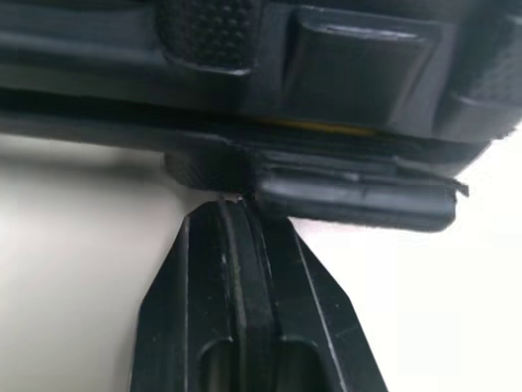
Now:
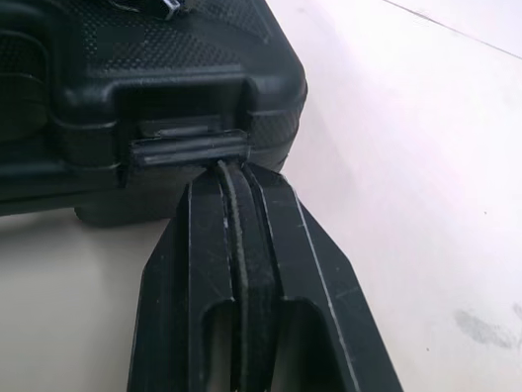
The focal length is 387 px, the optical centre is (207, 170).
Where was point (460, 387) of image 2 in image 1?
out of view
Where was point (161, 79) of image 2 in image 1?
moved
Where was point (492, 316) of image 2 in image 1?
out of view
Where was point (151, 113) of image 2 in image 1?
moved
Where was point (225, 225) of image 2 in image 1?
on the gripper
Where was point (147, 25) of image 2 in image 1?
out of view
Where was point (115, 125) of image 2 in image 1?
moved
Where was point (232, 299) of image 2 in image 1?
on the gripper
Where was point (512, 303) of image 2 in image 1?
out of view
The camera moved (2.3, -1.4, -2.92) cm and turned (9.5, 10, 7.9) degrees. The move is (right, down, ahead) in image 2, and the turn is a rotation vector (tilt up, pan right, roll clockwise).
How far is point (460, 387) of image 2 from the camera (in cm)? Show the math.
Match in image 1: out of view, so can't triangulate
Estimated depth ≈ 11.0 cm
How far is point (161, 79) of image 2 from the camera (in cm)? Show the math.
Match in image 1: it moved, so can't triangulate
Estimated depth ≈ 8.1 cm
